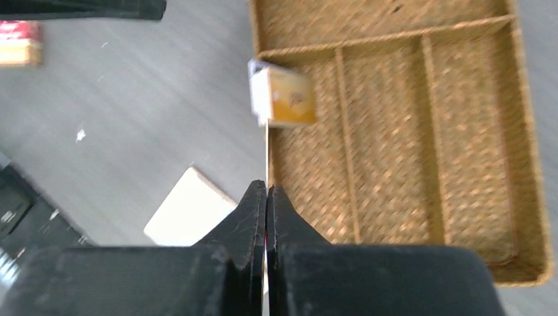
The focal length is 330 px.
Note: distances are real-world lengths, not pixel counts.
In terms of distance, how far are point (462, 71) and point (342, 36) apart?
140 millimetres

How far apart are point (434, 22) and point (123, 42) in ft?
1.27

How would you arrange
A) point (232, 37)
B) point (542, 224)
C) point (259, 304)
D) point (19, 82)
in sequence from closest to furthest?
point (259, 304) → point (542, 224) → point (232, 37) → point (19, 82)

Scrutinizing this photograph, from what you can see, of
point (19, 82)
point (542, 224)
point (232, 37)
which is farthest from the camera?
point (19, 82)

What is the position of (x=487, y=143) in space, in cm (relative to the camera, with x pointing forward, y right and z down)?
(37.0, 23.2, -1.6)

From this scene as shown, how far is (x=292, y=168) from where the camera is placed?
403 millimetres

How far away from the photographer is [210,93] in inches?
16.38

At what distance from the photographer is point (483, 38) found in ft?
1.20

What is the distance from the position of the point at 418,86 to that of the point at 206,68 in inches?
9.95

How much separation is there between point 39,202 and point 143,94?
211mm

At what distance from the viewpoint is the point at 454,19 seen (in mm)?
373

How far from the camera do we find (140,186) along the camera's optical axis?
43.2 centimetres

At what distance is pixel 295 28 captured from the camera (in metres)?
0.40

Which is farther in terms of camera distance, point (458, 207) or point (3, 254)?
point (3, 254)

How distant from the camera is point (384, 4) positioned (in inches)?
15.11

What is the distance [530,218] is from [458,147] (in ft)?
0.32

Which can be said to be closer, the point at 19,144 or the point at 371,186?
the point at 371,186

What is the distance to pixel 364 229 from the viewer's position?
1.283 ft

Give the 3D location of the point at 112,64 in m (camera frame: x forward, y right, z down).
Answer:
(0.435, -0.223, -0.124)

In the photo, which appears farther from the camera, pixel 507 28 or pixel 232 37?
pixel 232 37

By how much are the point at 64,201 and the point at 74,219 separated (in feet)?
0.09

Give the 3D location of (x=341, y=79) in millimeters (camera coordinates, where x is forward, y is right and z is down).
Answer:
(374, 71, -89)

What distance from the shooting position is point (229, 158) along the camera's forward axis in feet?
1.36
